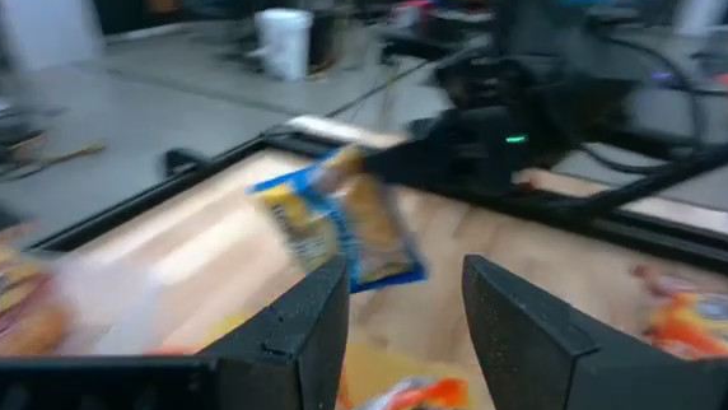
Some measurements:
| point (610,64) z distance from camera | 30cm |
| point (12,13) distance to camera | 346cm |
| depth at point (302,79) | 410cm |
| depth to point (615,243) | 52cm |
